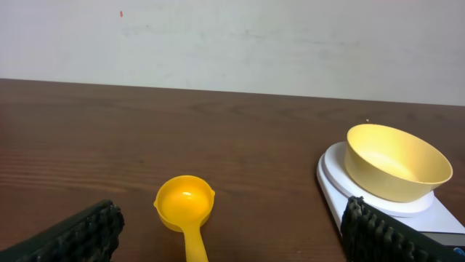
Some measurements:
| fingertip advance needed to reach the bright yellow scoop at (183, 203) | 15.0 cm. |
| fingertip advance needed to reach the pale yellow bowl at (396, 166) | 20.9 cm. |
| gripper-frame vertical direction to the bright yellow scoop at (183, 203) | Down. |
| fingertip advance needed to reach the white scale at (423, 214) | 14.1 cm. |
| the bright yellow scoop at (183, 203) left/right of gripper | Left. |
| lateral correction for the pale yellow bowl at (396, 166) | Right. |
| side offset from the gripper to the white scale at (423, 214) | 23.1 cm right. |
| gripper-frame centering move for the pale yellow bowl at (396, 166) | 23.2 cm right and 12.0 cm down. |
